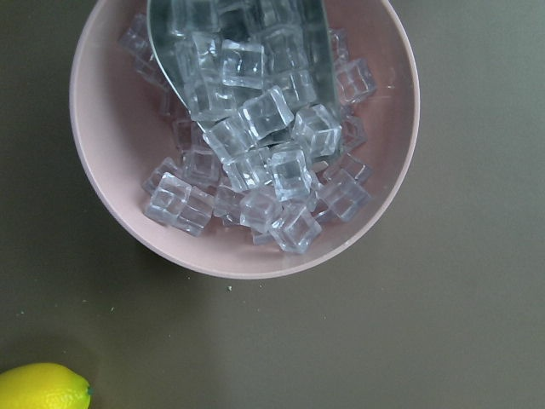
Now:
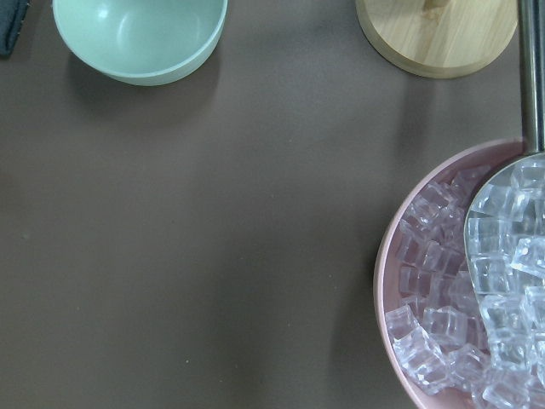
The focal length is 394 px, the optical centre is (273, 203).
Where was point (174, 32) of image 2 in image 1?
out of view
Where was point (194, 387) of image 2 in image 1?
[12, 292]
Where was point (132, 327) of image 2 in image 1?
out of view
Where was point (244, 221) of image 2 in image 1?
[8, 119]
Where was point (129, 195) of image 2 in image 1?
out of view
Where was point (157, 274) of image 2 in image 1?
out of view
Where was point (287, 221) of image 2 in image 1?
[53, 107]
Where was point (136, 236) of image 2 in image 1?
out of view
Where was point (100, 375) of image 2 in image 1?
out of view
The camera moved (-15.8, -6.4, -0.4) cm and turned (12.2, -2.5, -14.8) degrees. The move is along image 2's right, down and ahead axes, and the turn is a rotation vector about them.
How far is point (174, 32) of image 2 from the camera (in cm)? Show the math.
Match in image 1: out of view, so can't triangulate
Estimated depth ~ 35.6 cm
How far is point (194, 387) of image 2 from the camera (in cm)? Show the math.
Match in image 1: (12, 292)
Lens distortion: small
Without the rotation = (12, 292) rotated by (-12.2, 2.5, 14.8) degrees = (-2, 309)
Parallax in x = -2 - 194 = -196 px
Pixels from centre = -2 - 273 = -275 px
Depth = (focal length * move right - pixels from centre * move ahead) / parallax = (394 * (-15.8) - (-275) * (-0.4)) / (-196) = (-6225.2 - 110) / (-196) = -6335.2 / (-196) = 32.3 cm
